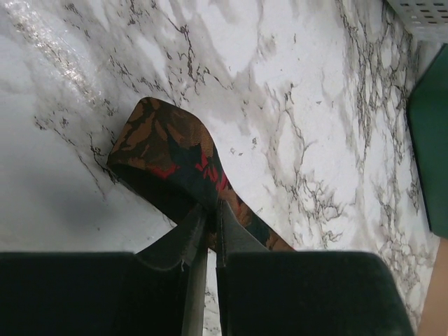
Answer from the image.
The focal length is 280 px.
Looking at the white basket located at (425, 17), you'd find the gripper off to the left in this shot.
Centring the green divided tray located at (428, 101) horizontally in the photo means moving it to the left.
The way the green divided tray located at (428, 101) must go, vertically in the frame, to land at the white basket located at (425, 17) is up.
